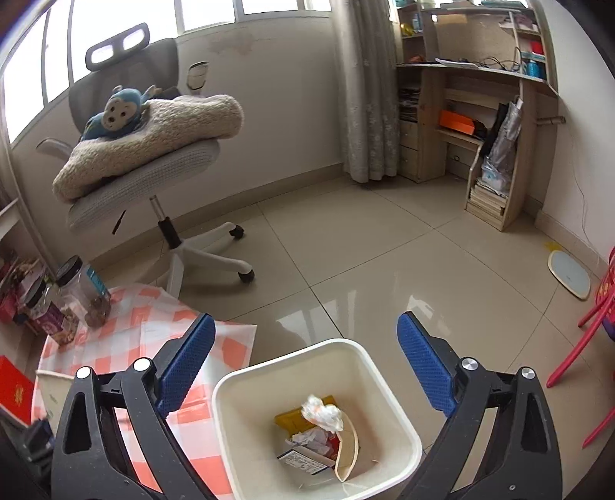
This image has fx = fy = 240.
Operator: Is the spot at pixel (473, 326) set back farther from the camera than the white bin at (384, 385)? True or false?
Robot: True.
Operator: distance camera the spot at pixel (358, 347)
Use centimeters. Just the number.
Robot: 30.4
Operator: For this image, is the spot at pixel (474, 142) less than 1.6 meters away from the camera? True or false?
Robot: True.
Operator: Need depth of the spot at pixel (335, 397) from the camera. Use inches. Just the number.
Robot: 14.7
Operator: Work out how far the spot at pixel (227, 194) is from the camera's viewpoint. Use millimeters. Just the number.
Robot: 1278
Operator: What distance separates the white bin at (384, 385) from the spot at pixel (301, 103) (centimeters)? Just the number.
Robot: 135.4
